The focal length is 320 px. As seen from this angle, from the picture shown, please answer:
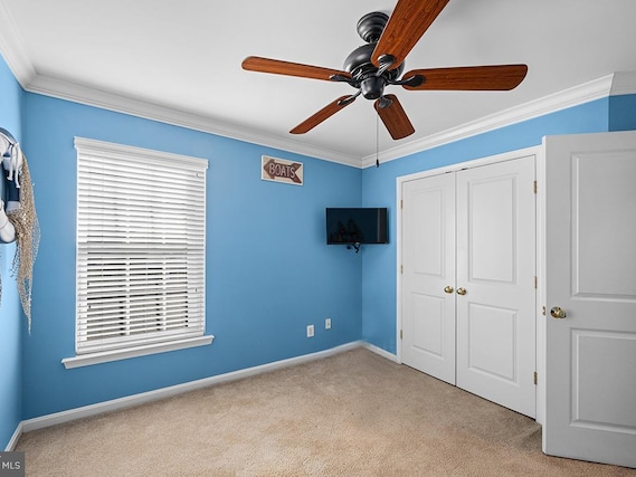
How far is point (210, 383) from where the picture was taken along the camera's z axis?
2.92 meters

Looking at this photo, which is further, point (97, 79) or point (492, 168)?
point (492, 168)

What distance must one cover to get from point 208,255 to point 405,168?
2.33 meters

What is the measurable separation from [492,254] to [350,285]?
1.70 metres

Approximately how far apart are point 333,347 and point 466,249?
190 centimetres

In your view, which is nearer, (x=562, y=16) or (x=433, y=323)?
(x=562, y=16)

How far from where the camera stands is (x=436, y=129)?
10.3 ft

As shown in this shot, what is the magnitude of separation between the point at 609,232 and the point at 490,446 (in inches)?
61.5

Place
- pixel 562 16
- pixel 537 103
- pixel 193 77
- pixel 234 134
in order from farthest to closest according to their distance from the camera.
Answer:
pixel 234 134 > pixel 537 103 > pixel 193 77 > pixel 562 16

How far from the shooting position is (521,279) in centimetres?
268

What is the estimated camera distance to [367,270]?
4108 millimetres

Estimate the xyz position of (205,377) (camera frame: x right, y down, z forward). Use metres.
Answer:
(-1.04, 1.27, 2.89)

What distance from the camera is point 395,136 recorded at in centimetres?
221

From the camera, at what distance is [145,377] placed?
2574 mm

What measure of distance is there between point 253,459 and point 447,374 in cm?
207

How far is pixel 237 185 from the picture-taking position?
310 centimetres

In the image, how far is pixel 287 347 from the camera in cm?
347

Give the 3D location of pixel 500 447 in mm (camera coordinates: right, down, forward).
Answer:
(1201, 1382, 2164)

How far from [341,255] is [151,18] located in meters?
2.95

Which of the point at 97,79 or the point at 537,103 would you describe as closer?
the point at 97,79

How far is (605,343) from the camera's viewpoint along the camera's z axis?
2028 mm

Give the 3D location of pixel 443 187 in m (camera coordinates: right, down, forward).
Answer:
(1.24, -0.52, 3.24)

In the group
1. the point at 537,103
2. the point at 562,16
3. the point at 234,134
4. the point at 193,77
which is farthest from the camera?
the point at 234,134
